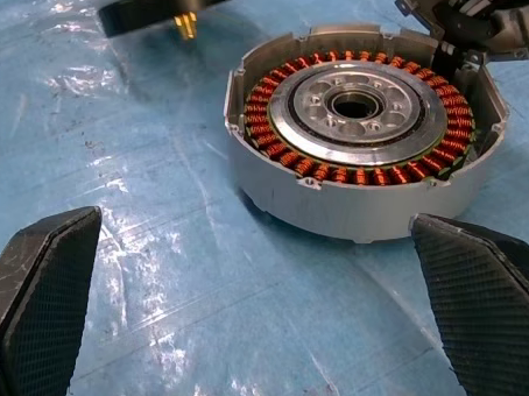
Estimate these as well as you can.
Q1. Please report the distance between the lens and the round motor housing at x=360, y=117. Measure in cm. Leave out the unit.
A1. 17.1

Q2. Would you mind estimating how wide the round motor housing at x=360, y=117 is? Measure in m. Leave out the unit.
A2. 0.084

